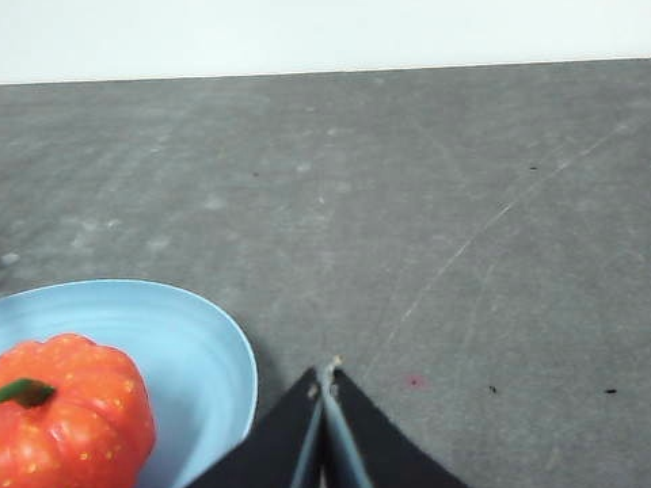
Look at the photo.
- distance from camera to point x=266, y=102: 0.672 m
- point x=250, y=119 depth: 0.628 m
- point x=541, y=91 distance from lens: 0.631 m
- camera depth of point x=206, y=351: 0.311 m
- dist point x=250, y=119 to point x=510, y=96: 0.265 m
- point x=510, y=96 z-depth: 0.626 m
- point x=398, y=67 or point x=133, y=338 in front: point x=133, y=338
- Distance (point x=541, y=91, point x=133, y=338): 0.488 m
